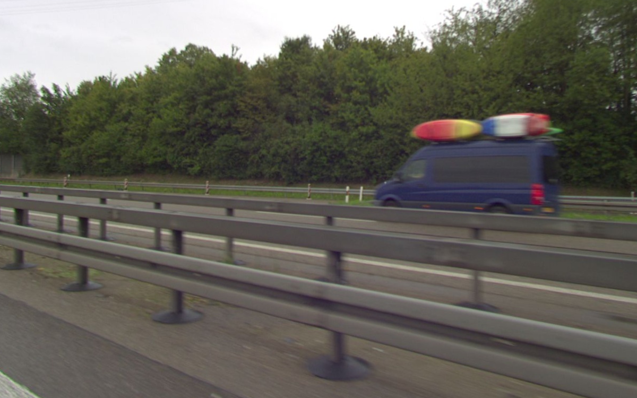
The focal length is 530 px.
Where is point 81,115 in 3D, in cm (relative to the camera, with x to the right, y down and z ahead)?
(-2827, -959, 6200)

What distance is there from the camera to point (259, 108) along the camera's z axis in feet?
168

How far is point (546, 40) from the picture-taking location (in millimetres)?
31238

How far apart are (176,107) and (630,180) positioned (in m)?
45.2

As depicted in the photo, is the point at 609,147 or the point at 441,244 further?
the point at 609,147

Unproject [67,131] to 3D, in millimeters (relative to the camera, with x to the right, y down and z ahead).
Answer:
(-30417, -7905, 63008)

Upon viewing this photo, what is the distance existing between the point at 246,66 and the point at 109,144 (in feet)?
55.3

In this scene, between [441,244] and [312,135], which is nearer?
[441,244]

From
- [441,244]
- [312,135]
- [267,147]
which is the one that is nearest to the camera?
[441,244]

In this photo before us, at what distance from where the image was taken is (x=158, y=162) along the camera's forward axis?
170 ft

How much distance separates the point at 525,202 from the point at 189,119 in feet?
134

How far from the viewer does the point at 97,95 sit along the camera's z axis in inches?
2647

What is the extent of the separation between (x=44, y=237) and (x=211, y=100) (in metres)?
39.7

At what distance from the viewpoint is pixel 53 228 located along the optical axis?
13704 mm

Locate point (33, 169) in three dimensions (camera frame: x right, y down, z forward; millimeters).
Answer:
(-36684, -3710, 67300)

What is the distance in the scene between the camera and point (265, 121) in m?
47.9

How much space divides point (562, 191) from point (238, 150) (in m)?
35.4

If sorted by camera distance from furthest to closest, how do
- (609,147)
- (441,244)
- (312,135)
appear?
(312,135), (609,147), (441,244)

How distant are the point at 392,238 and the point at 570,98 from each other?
23429 millimetres

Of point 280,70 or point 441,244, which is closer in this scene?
point 441,244

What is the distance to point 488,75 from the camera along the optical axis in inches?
1467

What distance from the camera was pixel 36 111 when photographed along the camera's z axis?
63.1 meters

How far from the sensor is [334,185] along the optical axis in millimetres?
42745
